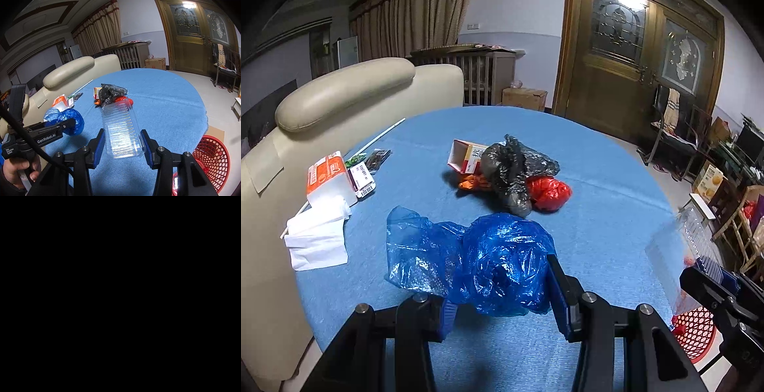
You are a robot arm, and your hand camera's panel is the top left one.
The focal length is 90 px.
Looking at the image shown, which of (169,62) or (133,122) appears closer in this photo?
(133,122)

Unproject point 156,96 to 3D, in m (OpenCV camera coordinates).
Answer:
(0.155, -0.044, 0.387)

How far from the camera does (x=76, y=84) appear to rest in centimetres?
75.2

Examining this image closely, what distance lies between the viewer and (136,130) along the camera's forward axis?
4.37 inches

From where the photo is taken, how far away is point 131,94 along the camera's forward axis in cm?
44.4

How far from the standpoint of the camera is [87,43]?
3244mm

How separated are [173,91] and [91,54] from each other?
13.747 feet

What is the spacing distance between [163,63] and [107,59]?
69.70 inches

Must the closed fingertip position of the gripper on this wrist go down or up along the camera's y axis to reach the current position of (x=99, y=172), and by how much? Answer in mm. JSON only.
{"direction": "down", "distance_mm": 134}

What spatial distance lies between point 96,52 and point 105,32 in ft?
3.432

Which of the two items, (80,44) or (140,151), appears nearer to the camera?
(140,151)

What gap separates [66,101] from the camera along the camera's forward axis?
0.543 metres

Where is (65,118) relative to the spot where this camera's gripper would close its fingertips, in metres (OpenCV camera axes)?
(-0.130, -0.008, 0.053)

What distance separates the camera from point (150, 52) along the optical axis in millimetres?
2279

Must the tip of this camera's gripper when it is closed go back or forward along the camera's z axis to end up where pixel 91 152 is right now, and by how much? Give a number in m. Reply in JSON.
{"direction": "back", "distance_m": 0.057}

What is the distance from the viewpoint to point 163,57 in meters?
2.139

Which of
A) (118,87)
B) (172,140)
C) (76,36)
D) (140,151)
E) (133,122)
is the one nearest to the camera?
(140,151)

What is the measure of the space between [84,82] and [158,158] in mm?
880

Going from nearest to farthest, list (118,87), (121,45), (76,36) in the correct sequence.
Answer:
1. (118,87)
2. (121,45)
3. (76,36)

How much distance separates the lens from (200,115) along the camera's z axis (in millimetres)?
238

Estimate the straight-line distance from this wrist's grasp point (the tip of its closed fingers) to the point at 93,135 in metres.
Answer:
0.205

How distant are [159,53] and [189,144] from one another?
266.2 cm

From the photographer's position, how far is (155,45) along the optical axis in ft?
6.727

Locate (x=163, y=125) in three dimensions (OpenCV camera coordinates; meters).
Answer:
(0.129, 0.060, 0.259)

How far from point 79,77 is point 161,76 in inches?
26.95

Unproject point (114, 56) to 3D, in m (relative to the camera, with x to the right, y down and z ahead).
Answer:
(-0.087, -0.608, 1.032)

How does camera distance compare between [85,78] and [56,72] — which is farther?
[85,78]
